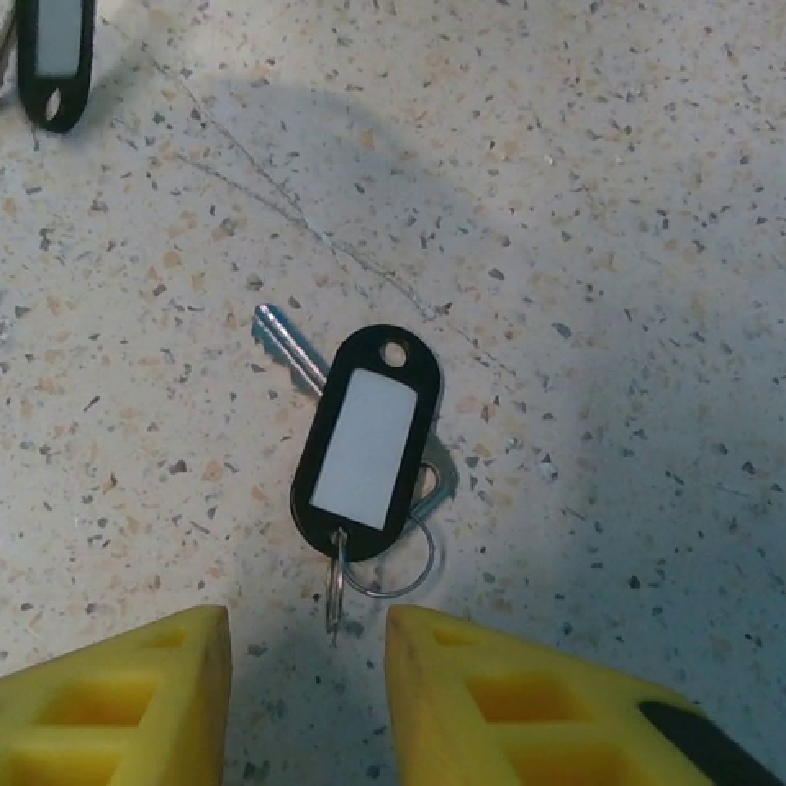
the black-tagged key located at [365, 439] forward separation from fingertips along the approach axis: 4 centimeters
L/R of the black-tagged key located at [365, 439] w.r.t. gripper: Right
